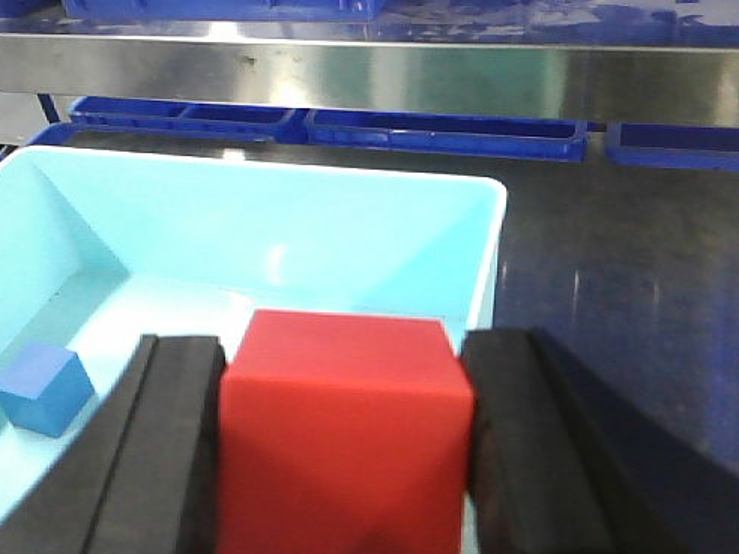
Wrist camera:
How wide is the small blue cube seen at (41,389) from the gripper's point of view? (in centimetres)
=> 5.1
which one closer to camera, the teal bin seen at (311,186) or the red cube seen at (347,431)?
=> red cube
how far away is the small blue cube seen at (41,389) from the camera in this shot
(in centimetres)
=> 40.1
